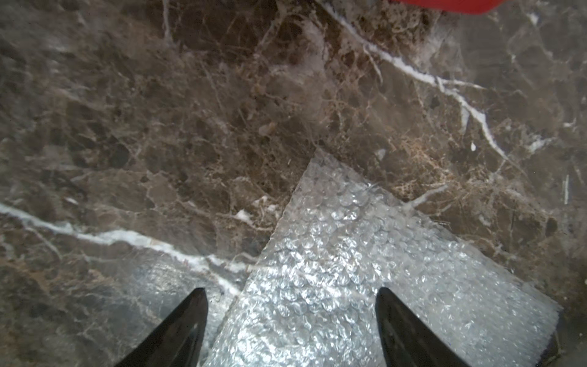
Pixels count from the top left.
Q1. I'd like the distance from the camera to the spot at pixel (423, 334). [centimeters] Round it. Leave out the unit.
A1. 7

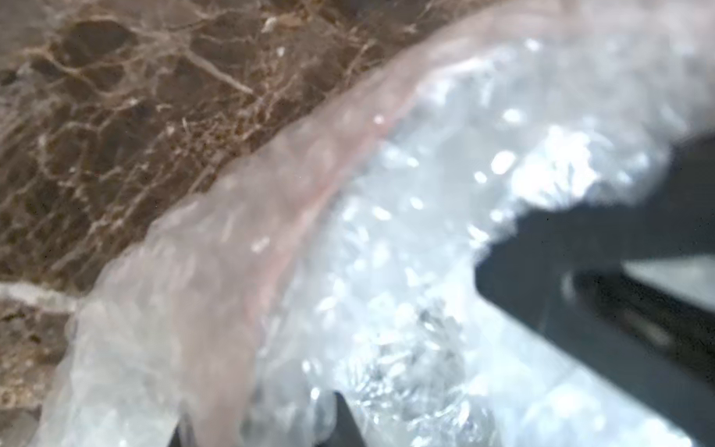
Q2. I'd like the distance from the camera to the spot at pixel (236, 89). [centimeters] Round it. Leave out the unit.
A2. 11

